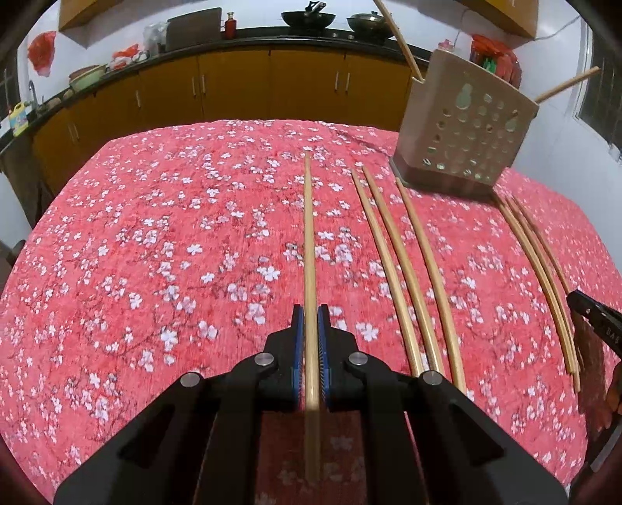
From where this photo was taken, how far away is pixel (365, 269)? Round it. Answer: 0.15m
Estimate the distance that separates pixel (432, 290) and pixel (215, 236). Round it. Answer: 0.16m
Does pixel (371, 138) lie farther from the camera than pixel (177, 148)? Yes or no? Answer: yes
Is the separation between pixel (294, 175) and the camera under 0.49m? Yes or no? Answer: yes
